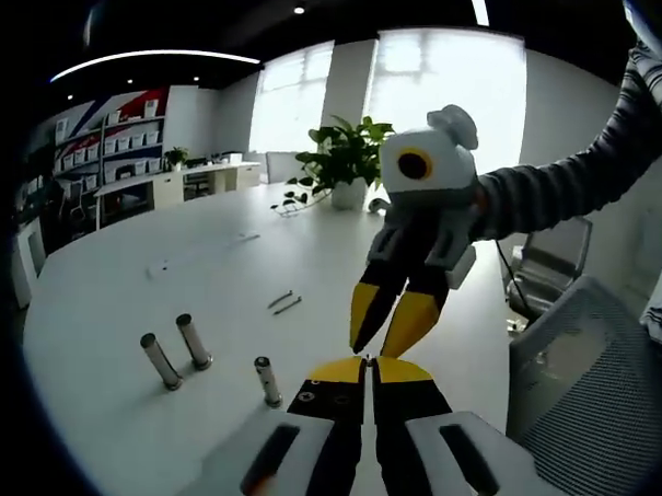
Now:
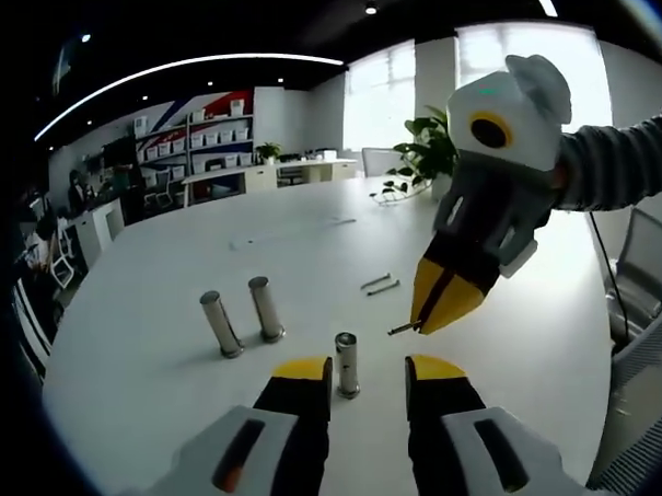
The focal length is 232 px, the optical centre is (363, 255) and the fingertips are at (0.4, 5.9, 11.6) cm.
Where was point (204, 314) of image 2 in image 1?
[146, 356]
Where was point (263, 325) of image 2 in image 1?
[193, 355]
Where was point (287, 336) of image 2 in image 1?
[213, 361]
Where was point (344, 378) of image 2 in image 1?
[268, 392]
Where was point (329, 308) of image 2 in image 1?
[245, 331]
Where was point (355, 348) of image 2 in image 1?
[269, 368]
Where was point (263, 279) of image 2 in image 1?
[187, 316]
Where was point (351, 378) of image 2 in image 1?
[273, 390]
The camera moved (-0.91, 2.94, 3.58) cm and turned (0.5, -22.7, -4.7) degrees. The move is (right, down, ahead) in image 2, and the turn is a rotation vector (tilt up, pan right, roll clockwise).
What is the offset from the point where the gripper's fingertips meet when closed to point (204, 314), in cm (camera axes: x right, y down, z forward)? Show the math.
Match in image 1: (146, 356)
Lens distortion: too large to triangulate
Depth by eye ≈ 22.7 cm
Right of the camera ≈ -19.5 cm
Down from the camera ≈ 7.2 cm
From the fingertips = (right, down, depth) - fingertips = (-19.5, 7.2, 22.7) - (0.4, 5.9, 11.6) = (-19.9, 1.3, 11.1) cm
Would the fingertips close on that exact spot? no
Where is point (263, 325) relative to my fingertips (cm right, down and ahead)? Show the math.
Match in image 1: (193, 355)
Lens distortion: too large to triangulate
Depth by eye ≈ 19.9 cm
Right of the camera ≈ -9.6 cm
Down from the camera ≈ 6.7 cm
From the fingertips = (right, down, depth) - fingertips = (-9.6, 6.7, 19.9) - (0.4, 5.9, 11.6) = (-10.0, 0.8, 8.3) cm
Would the fingertips close on that exact spot? no
